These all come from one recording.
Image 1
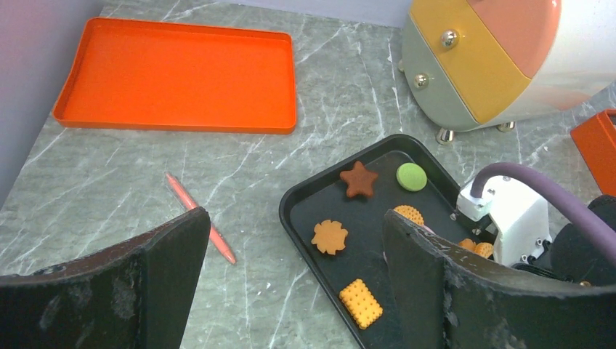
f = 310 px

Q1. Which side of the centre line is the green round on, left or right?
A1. right

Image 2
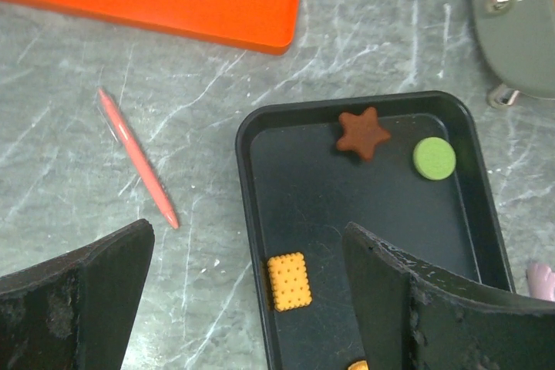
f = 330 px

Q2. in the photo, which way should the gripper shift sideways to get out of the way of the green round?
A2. left

